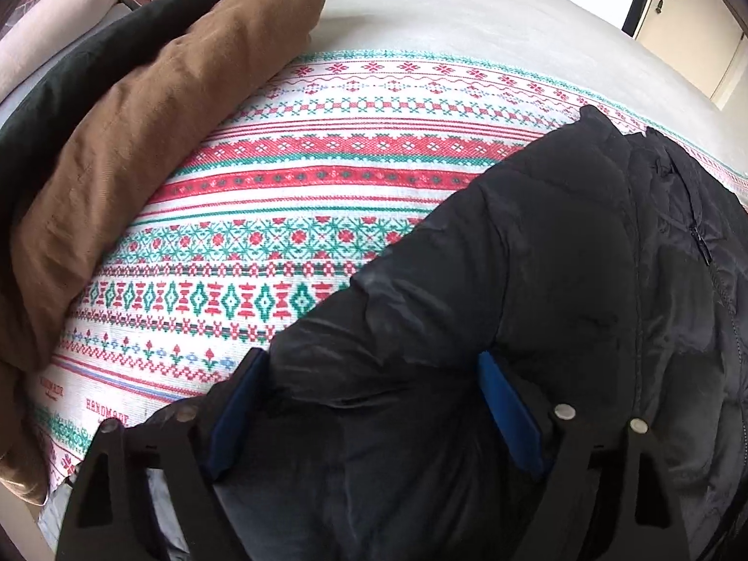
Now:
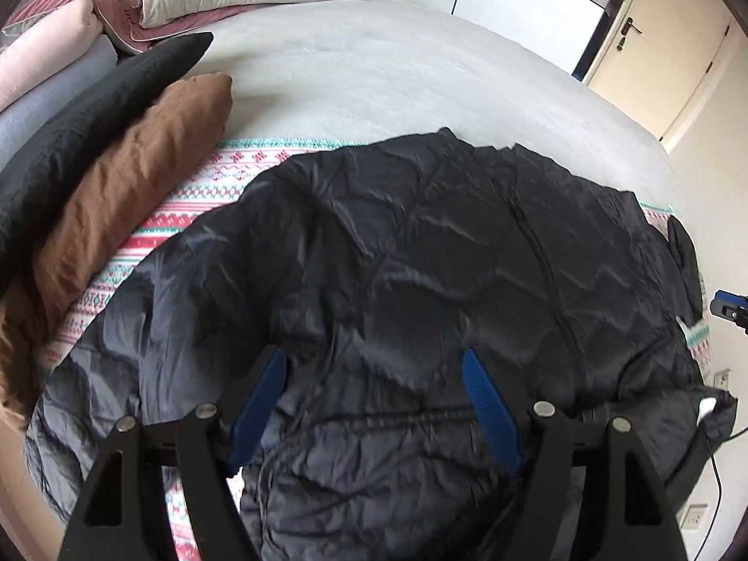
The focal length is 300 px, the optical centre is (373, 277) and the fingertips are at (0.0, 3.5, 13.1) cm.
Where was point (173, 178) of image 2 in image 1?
[243, 88]
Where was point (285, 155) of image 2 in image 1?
[413, 66]
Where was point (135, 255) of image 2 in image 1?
[175, 210]
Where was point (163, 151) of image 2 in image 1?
[230, 39]
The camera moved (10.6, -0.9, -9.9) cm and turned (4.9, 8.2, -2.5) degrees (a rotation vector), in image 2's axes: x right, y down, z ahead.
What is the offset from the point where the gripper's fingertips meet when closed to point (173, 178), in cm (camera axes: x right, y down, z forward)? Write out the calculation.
Match in image 1: (243, 88)
Lens distortion: too large to triangulate
Depth by eye ≈ 23.8 cm
Right of the camera ≈ -19.9 cm
Down from the camera ≈ -9.9 cm
Offset = (right, down, depth) − fingertips = (-19.9, -9.9, 23.8) − (0.0, 3.5, 13.1) = (-19.9, -13.4, 10.7) cm
Between the fingers? no
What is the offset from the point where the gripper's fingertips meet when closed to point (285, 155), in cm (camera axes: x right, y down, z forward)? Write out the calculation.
Match in image 1: (413, 66)
Lens distortion: too large to triangulate
Depth by eye ≈ 29.5 cm
Right of the camera ≈ -9.5 cm
Down from the camera ≈ -13.1 cm
Offset = (right, down, depth) − fingertips = (-9.5, -13.1, 29.5) − (0.0, 3.5, 13.1) = (-9.5, -16.6, 16.4) cm
Between the fingers? no
